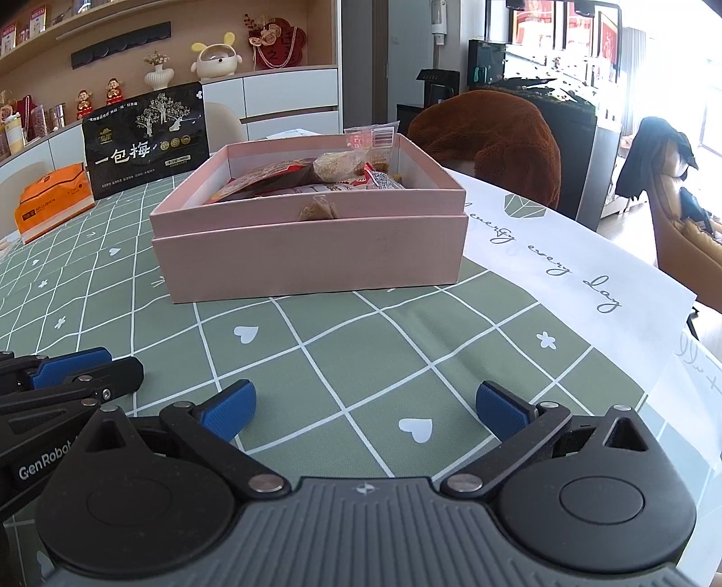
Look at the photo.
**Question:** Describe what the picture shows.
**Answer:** A black gripper with blue-tipped fingers faces a pink box of wrapped snacks on a table with a green and white cloth, in a bright room with shelves and chairs behind.

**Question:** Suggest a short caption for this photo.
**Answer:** Pink box of snacks on a table

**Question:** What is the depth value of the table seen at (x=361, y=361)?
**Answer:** 17.4 centimetres.

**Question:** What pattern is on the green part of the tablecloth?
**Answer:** White grid lines with small hearts and flowers

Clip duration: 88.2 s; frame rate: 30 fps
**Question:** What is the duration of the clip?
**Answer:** 88.2 s

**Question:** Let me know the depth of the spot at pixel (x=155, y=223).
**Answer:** 17.6 centimetres.

